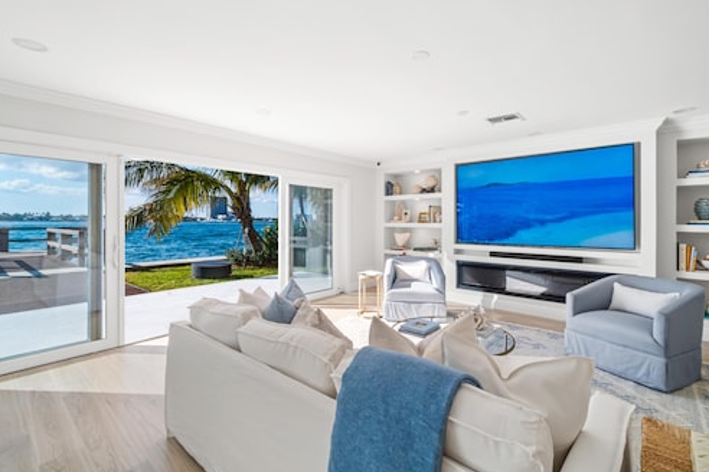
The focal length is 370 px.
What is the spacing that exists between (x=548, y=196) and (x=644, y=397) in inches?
103

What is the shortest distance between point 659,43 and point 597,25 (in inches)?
22.2

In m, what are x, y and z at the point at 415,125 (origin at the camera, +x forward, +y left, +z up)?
(4.10, -0.71, 1.27)

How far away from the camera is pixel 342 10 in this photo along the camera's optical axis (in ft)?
6.12

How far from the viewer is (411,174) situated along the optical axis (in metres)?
6.69

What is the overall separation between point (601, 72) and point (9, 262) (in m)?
4.97

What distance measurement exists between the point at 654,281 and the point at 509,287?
1837 mm

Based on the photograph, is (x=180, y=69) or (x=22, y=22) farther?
(x=180, y=69)

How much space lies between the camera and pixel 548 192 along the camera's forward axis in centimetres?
465

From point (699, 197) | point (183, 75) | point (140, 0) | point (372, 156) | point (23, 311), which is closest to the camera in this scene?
point (140, 0)

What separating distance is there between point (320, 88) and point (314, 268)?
334cm

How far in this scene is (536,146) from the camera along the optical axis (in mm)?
4706

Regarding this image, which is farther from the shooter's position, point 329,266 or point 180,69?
point 329,266

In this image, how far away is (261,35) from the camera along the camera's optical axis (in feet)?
6.96

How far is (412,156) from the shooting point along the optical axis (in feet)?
19.6

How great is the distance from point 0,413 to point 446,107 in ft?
13.4

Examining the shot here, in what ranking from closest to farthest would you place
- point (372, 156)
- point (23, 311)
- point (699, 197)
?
point (23, 311) → point (699, 197) → point (372, 156)

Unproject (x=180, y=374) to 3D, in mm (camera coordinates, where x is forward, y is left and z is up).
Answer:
(2085, 949, -752)

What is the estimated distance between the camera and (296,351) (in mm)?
1485

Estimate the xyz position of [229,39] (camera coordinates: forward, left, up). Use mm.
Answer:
(2176, 761, 1213)

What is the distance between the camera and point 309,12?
1880 mm

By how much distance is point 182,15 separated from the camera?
75.5 inches

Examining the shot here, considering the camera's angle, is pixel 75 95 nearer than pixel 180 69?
No
